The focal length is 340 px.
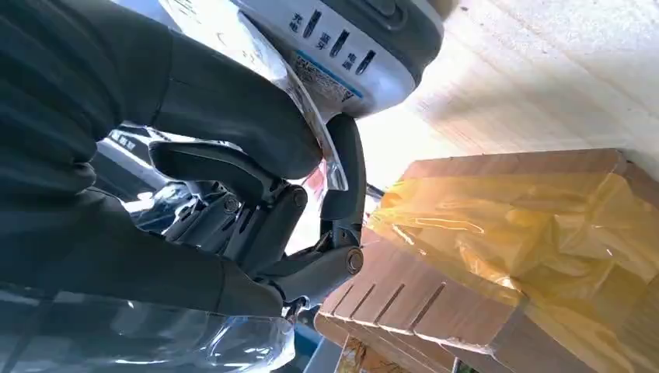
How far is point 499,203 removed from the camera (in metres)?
0.132

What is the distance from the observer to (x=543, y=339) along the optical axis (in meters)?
0.100

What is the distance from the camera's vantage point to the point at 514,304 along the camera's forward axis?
3.99 inches

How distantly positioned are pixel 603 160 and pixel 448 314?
2.81 inches

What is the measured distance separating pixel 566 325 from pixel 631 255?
0.030 m

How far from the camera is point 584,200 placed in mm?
103

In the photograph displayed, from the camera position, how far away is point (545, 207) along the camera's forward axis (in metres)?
0.112

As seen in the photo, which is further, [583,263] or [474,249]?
[474,249]

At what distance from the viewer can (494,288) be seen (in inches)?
4.36

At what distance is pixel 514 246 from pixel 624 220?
0.031 meters

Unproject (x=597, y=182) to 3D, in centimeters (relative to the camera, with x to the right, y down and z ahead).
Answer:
(8.3, -0.2, 10.3)

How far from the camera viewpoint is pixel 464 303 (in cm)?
11.8

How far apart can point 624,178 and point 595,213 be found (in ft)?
0.046

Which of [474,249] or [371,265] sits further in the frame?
[371,265]

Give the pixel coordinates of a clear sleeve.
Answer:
(335, 172)

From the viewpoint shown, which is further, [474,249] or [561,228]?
[474,249]

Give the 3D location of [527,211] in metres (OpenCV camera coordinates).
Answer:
(0.069, 0.008, 0.117)

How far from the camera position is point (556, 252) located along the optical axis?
0.342 ft
